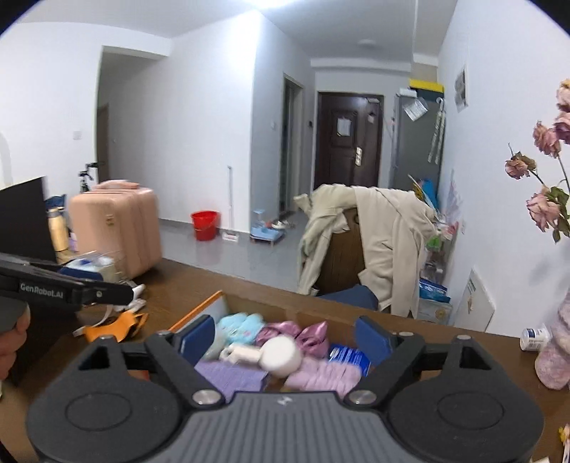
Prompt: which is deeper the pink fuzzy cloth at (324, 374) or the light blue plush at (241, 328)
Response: light blue plush

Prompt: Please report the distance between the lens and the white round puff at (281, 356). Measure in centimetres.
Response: 35.7

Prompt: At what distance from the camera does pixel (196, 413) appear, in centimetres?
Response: 4.9

